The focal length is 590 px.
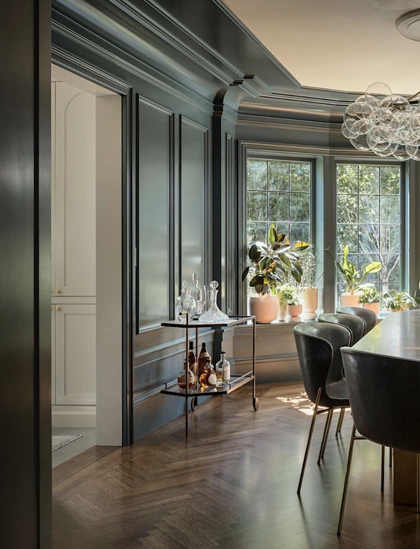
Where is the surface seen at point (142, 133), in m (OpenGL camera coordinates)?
(-0.51, 1.07, -4.45)

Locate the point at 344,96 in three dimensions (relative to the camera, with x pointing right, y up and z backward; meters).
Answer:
(1.51, 2.00, -6.59)

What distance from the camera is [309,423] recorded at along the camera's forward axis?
15.4ft

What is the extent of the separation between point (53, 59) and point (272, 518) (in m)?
2.80

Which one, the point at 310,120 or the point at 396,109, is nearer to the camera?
the point at 396,109

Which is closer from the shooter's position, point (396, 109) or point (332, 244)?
point (396, 109)

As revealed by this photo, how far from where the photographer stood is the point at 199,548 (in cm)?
265

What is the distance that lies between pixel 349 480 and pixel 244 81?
12.5 feet

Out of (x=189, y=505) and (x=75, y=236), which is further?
(x=75, y=236)

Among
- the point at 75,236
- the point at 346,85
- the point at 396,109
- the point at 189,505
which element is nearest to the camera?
the point at 189,505

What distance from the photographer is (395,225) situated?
7418mm

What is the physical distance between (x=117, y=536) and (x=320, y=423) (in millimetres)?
2335

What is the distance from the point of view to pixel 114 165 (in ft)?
13.8

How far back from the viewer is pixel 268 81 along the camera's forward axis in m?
5.84

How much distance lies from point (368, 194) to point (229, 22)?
11.9ft

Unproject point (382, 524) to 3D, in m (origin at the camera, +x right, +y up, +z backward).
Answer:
(0.85, -1.22, -2.88)

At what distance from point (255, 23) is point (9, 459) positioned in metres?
3.87

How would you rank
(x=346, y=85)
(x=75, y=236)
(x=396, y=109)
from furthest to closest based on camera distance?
1. (x=346, y=85)
2. (x=75, y=236)
3. (x=396, y=109)

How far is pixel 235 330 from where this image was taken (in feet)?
20.2

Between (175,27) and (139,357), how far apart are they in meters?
2.43

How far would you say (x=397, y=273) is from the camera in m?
7.40

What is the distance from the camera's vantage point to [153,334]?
4637 mm

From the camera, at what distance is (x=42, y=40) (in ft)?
5.64
